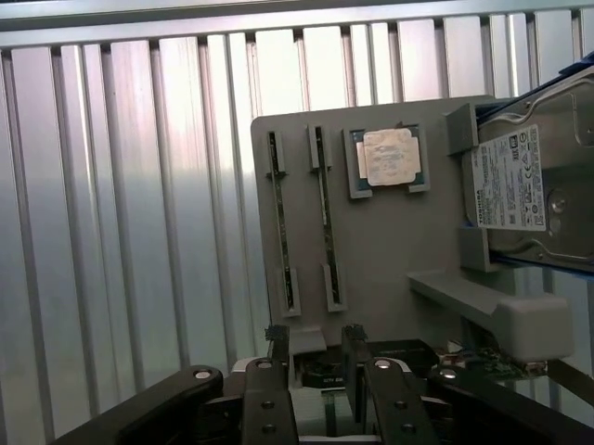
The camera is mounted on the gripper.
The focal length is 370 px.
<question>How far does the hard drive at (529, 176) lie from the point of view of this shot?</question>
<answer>Approximately 21 cm</answer>
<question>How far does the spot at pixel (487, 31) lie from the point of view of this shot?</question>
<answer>Approximately 31 cm</answer>
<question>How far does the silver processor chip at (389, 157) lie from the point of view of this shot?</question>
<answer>Approximately 29 cm</answer>
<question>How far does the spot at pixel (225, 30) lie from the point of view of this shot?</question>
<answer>Approximately 30 cm</answer>
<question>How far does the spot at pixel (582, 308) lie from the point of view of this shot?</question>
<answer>Approximately 32 cm</answer>
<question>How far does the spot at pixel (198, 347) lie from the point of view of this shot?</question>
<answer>Approximately 31 cm</answer>
